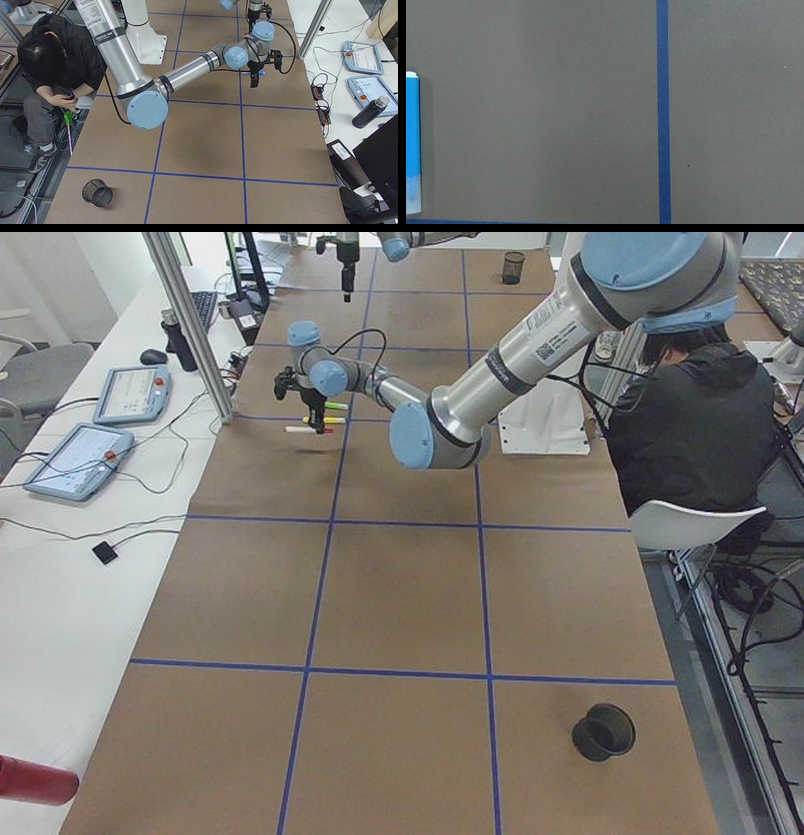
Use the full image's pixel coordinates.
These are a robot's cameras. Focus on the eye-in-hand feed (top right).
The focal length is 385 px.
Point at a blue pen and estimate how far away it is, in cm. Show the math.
Location: (409, 145)
Endpoints: (409, 71), (412, 213)
Size in the image = sqrt((412 - 409)**2 + (213 - 71)**2) = 142 px
Physical size ~ 13.6 cm
Distance from the camera = focal length * physical size / size in the image = 385 * 13.6 / 142 = 36.9 cm
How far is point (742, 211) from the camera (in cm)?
32.3
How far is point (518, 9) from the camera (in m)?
0.363
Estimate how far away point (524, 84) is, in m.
0.359
